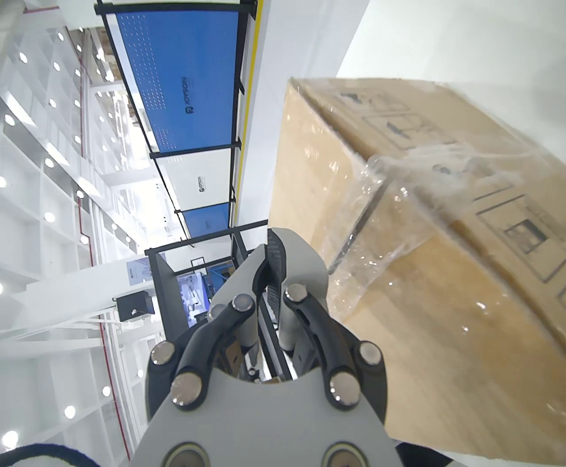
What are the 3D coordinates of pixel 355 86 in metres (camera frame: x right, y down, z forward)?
(0.055, -0.104, 0.142)

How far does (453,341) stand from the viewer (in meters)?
0.090

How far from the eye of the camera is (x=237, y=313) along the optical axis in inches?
3.06

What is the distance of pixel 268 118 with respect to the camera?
6.364ft

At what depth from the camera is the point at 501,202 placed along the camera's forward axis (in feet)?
0.298

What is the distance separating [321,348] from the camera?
0.218 ft

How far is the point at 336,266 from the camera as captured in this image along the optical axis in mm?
152

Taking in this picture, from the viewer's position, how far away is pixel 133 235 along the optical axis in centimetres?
514.6

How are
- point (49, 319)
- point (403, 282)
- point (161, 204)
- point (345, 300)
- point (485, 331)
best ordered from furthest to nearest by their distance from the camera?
point (161, 204) > point (49, 319) > point (345, 300) > point (403, 282) > point (485, 331)

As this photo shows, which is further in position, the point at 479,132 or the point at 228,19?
the point at 228,19

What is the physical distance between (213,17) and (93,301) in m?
3.668

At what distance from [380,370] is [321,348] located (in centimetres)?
1.9

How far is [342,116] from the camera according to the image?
0.115 meters

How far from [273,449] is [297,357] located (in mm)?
39

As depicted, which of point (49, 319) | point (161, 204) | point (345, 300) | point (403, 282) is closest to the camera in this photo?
point (403, 282)

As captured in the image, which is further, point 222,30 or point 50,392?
point 50,392

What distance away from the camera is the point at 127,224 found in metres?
5.100

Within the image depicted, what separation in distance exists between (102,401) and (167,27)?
560.2cm

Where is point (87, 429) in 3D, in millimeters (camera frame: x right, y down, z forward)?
(-3022, 3103, 3130)

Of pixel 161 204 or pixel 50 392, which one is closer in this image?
pixel 50 392

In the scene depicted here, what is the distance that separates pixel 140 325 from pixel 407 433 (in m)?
5.285

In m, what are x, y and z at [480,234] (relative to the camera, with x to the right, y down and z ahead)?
(0.079, 0.000, 0.078)

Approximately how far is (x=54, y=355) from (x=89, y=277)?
145.3 cm
